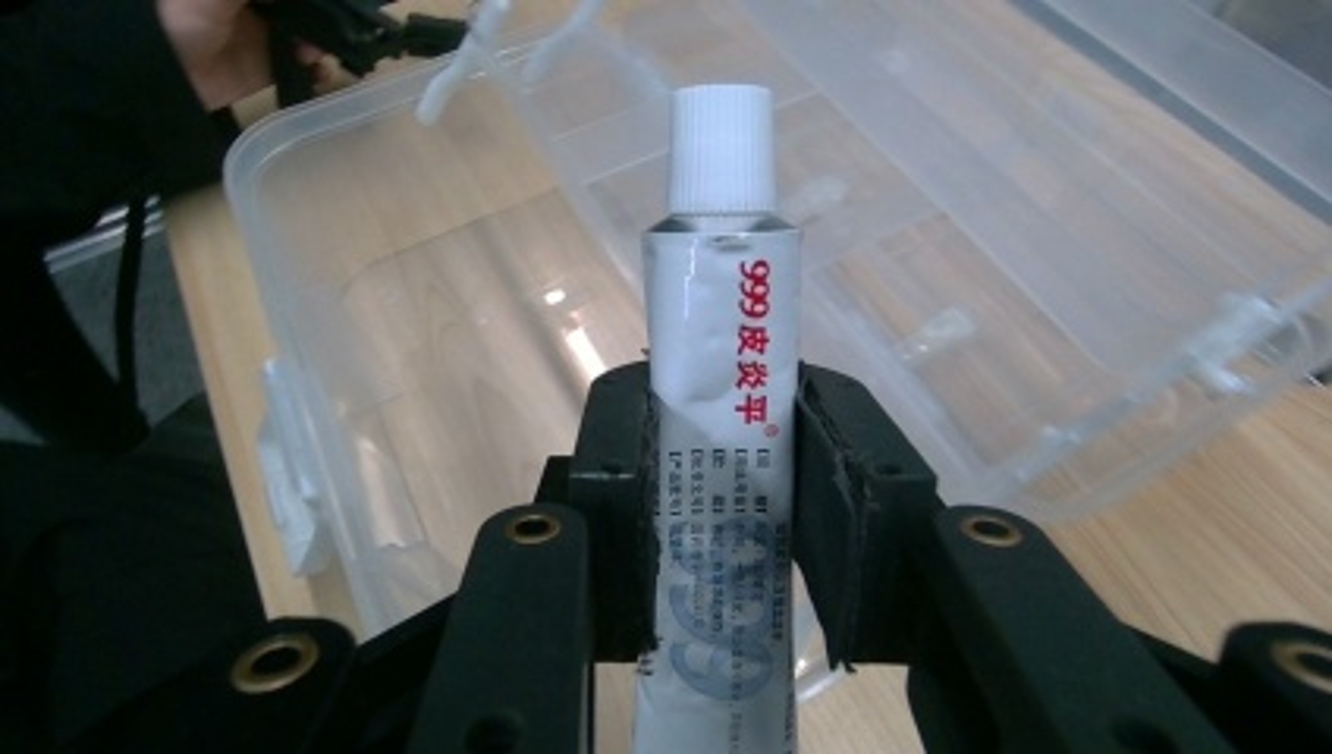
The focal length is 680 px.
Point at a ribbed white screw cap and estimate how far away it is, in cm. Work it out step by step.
Location: (720, 146)
Edges: (722, 86), (722, 212)
Size in pixels = 212 - 86 = 126 px
Physical size ~ 1.7 cm
Distance from the camera = focal length * physical size / size in pixels = 680 * 1.7 / 126 = 9.2 cm
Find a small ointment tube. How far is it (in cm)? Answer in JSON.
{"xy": [724, 391], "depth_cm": 9.3}
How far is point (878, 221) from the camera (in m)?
0.404
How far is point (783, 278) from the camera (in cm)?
9.1
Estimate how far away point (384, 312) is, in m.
0.377
